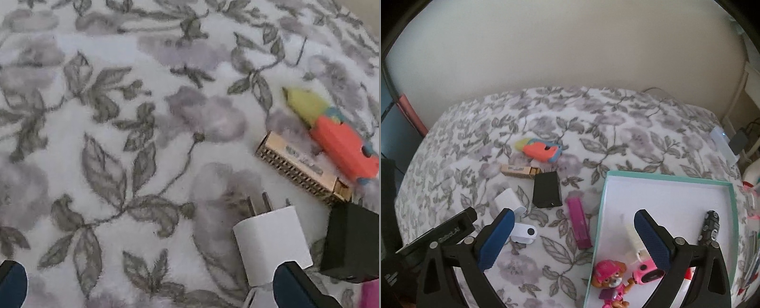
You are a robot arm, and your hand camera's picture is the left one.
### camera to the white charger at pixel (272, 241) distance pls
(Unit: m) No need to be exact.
I'd estimate 0.17 m.

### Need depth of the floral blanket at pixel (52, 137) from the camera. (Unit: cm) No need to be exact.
I'd say 20 cm.

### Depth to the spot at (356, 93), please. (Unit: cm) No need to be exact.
I'd say 28 cm.

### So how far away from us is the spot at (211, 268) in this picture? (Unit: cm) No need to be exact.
It's roughly 18 cm from the lens.

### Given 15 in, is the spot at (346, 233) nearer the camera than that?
yes

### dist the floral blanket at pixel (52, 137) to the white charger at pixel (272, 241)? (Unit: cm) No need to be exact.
The distance is about 17 cm.

